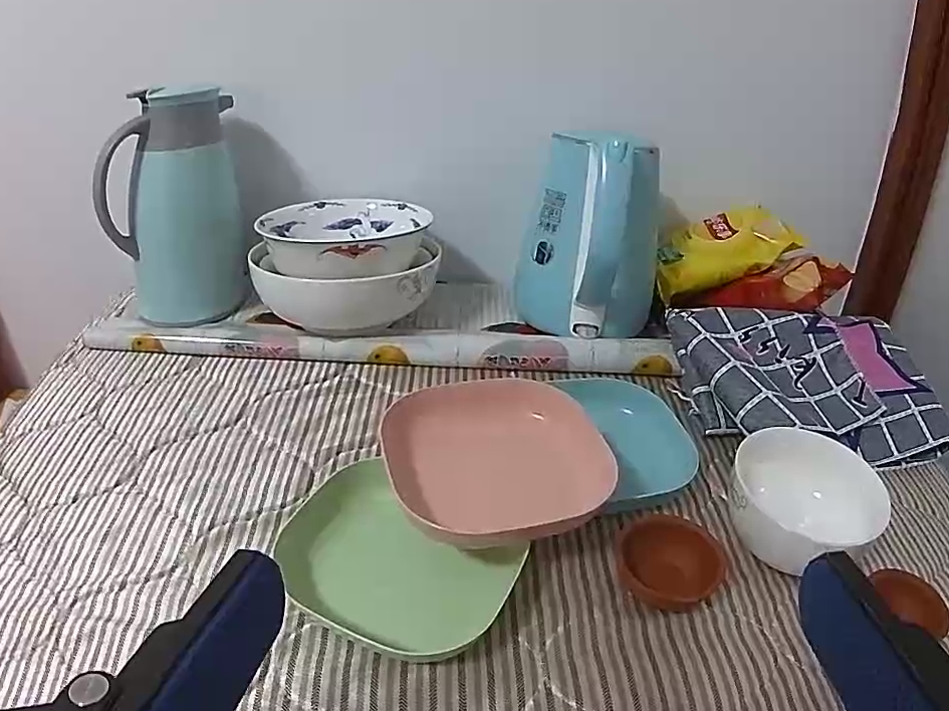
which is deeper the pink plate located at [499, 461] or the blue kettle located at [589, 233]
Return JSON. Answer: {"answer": "blue kettle"}
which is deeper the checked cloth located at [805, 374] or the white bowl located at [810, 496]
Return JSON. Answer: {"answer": "checked cloth"}
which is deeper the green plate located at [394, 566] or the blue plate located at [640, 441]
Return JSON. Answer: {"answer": "blue plate"}
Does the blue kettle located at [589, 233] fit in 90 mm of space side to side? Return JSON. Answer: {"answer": false}
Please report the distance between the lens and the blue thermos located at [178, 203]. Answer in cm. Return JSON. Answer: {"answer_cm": 50.0}
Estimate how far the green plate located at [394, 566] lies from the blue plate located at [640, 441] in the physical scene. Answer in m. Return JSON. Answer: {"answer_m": 0.221}
